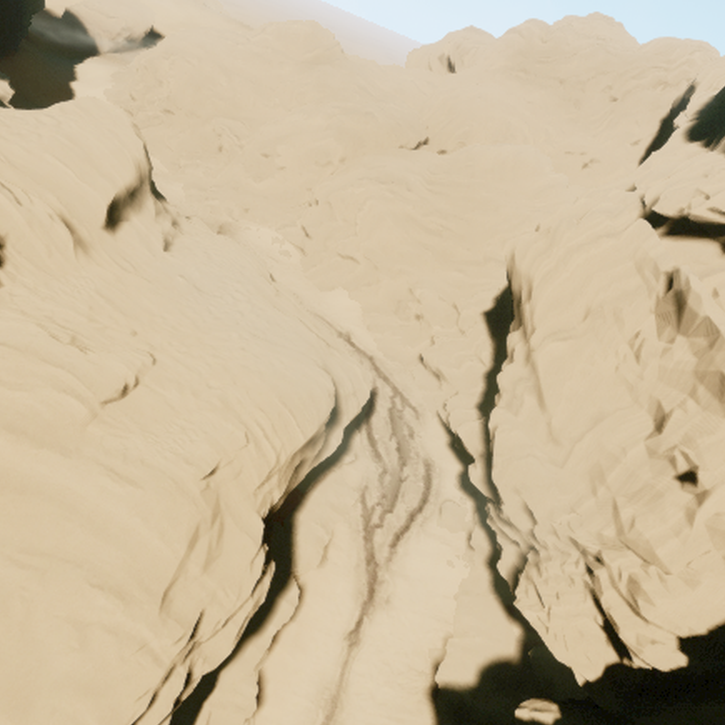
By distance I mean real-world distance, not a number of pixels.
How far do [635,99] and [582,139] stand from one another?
5973 mm

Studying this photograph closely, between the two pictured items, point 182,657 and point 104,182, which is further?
point 104,182

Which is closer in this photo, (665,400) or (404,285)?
(665,400)

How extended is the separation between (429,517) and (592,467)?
37.7 feet

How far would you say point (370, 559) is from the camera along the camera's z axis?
28105 mm

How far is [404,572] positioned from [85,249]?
2083 cm

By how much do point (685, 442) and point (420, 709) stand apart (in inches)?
627

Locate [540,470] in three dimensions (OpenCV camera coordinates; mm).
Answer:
(7285, 4302, 21374)

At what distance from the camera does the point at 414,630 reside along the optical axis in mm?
26470

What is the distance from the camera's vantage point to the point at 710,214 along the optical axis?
58.2ft

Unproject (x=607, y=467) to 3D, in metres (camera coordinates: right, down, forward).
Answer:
(9.26, 3.90, 19.55)

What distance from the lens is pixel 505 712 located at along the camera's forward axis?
912 inches

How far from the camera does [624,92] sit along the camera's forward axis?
45391 millimetres

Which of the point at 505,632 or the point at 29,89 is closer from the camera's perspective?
the point at 505,632

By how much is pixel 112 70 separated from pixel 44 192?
49392mm

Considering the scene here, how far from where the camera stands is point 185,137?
168 ft

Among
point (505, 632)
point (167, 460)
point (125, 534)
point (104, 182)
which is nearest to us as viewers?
point (125, 534)

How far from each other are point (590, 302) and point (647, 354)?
3.20 m

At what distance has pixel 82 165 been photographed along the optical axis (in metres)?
24.3

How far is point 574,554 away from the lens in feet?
67.2

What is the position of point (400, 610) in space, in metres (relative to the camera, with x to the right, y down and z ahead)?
(2.04, 11.69, 26.91)

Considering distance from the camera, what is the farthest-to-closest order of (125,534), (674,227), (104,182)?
(104,182) → (674,227) → (125,534)

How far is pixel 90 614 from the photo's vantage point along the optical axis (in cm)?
1585
